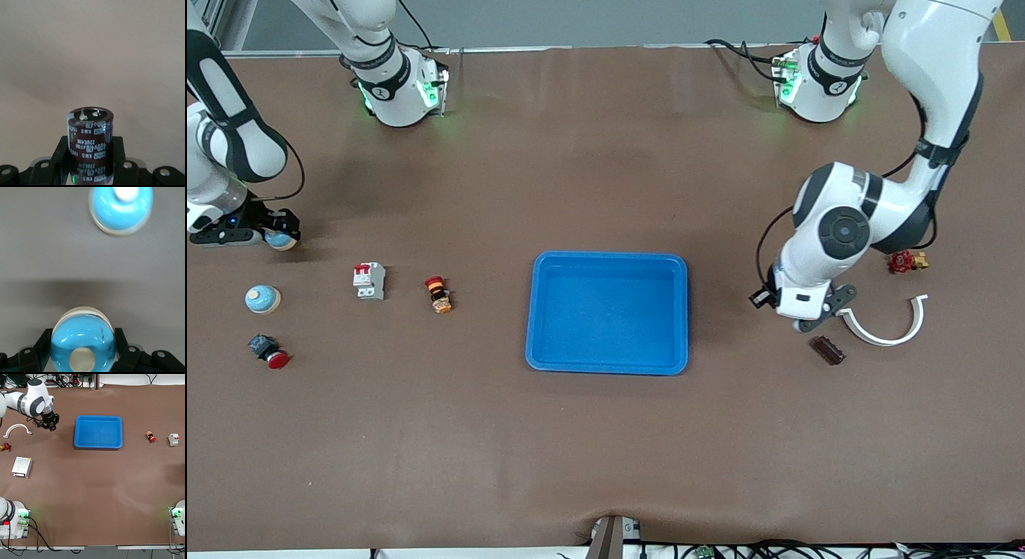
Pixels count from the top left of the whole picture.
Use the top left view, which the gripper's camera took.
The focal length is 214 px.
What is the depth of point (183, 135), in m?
0.239
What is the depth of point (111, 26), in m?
0.217
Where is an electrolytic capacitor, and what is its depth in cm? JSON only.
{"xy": [90, 147], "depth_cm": 13.1}
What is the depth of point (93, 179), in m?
0.135
